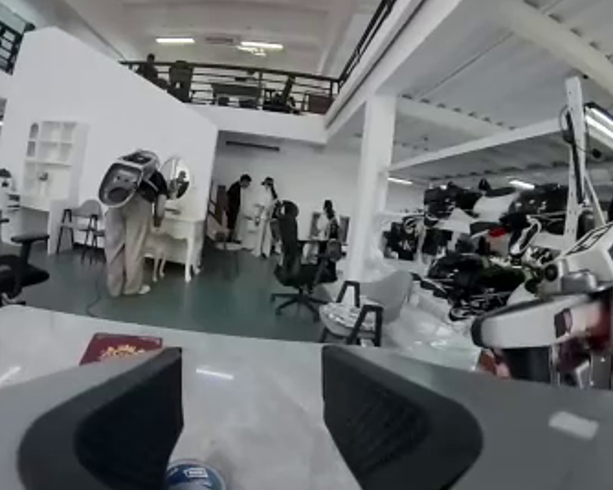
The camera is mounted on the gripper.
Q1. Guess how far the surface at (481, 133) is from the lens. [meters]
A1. 3.41 meters.

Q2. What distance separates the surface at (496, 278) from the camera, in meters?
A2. 1.40 meters.

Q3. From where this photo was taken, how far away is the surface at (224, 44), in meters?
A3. 6.64 meters.

